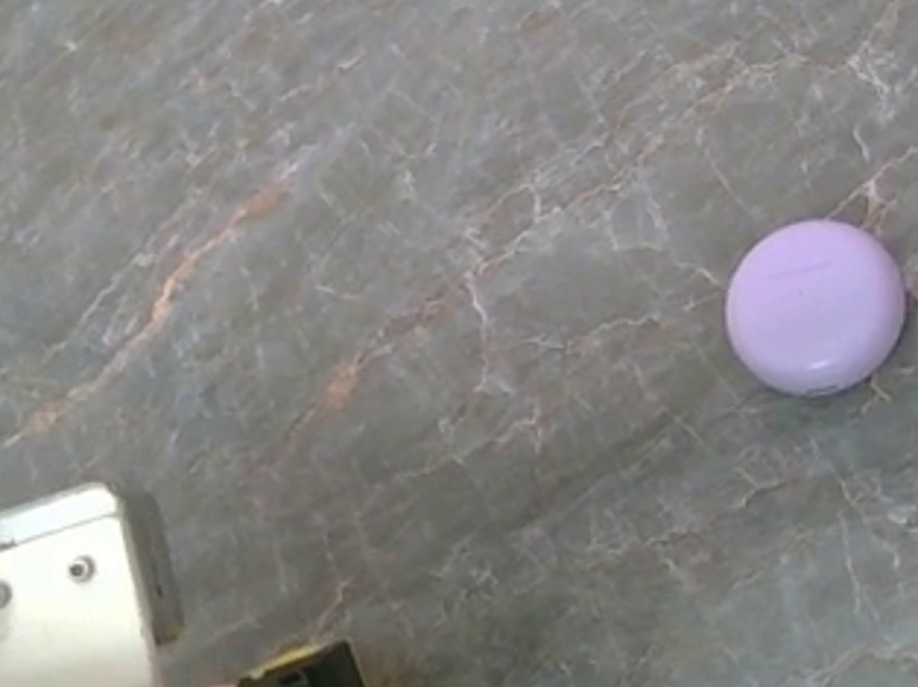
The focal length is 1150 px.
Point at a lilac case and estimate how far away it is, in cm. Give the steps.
Pixel: (817, 305)
Edge pixels: (751, 371), (879, 243)
Apparent span = √((879 − 751)² + (371 − 243)²) = 181 px
Physical span ≈ 4.8 cm
Distance = focal length × physical span ÷ apparent span = 1150 × 4.8 ÷ 181 = 30.5 cm
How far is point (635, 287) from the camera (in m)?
0.362
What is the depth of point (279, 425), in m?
0.417
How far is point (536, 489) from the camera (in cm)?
35.4
